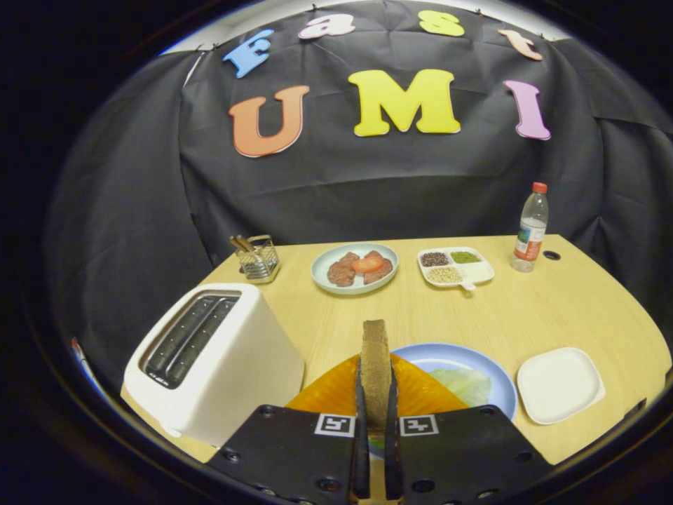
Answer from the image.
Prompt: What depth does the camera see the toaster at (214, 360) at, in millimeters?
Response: 134

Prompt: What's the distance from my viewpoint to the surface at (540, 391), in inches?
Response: 5.4

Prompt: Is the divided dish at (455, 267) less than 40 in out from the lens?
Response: Yes

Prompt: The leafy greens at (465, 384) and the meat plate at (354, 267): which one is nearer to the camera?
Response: leafy greens

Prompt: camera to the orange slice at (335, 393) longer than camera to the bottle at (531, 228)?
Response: No

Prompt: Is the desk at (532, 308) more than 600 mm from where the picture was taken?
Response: No

